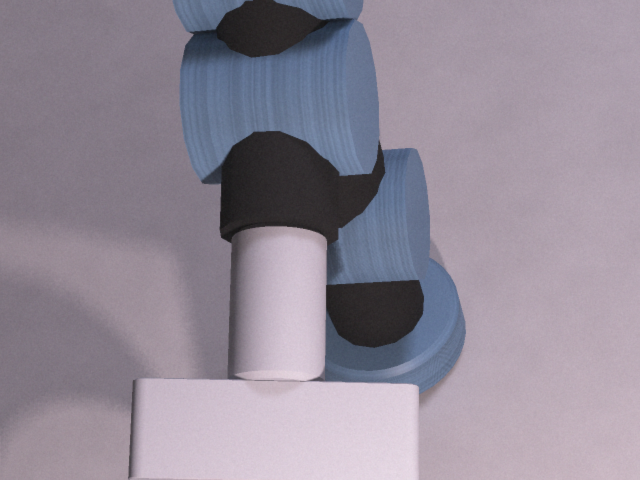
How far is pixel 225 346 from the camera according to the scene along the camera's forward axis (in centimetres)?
113.7

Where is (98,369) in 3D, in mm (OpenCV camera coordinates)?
(-148, 86, 1149)

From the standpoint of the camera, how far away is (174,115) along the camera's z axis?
4.212 ft

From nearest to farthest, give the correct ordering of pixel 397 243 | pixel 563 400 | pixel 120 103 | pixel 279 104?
1. pixel 279 104
2. pixel 397 243
3. pixel 563 400
4. pixel 120 103

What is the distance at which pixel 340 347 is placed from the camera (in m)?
1.072

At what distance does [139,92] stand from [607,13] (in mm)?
355

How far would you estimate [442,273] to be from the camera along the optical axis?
1.090m

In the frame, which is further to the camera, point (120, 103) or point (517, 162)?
point (120, 103)

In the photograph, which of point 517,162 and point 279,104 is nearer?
point 279,104

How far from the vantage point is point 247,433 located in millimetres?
813

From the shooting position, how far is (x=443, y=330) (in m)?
1.063

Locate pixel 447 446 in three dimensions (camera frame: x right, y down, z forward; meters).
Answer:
(0.078, 0.126, 1.051)

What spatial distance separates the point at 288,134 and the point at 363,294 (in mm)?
204

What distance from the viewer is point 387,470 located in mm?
810

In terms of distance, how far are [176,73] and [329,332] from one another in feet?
1.041

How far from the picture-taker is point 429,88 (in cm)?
124.3

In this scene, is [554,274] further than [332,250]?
Yes

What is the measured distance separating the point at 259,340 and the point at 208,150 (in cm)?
10.3

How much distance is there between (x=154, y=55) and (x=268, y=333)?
55.3 cm

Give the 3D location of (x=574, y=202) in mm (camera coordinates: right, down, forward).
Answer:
(170, -25, 1148)

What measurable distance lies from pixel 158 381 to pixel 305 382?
70 millimetres

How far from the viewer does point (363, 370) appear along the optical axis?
105.7 centimetres

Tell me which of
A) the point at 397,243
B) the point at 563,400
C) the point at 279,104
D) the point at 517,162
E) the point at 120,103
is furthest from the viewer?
the point at 120,103
